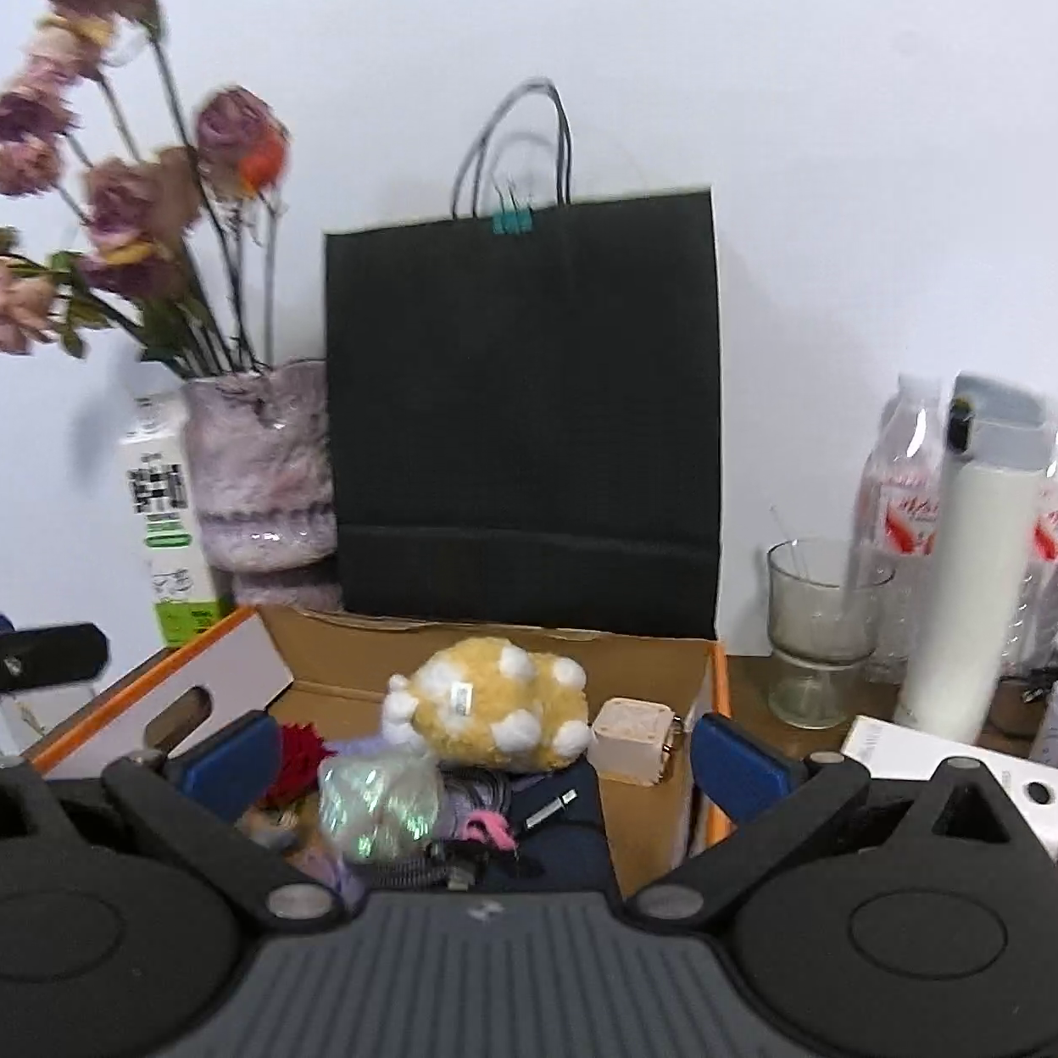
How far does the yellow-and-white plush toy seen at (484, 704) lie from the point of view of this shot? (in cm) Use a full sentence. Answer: In this image, the depth of the yellow-and-white plush toy seen at (484, 704) is roughly 25 cm.
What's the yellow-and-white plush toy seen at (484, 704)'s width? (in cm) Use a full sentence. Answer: In reality, the yellow-and-white plush toy seen at (484, 704) is 5 cm wide.
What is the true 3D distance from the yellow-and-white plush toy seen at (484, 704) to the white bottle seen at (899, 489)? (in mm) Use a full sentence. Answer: The yellow-and-white plush toy seen at (484, 704) and the white bottle seen at (899, 489) sit about 317 mm from each other.
